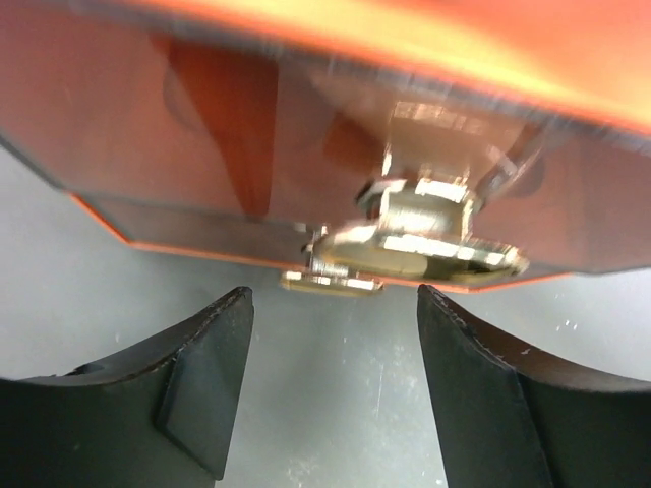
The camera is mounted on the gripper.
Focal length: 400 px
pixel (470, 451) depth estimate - 8.8 cm
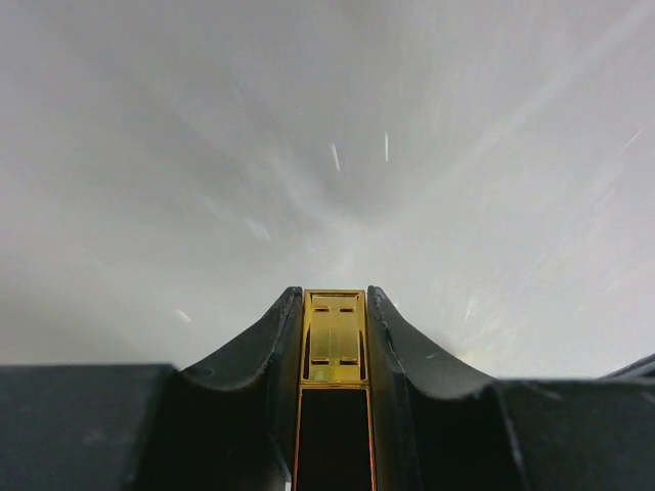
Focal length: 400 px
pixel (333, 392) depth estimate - 11.1 cm
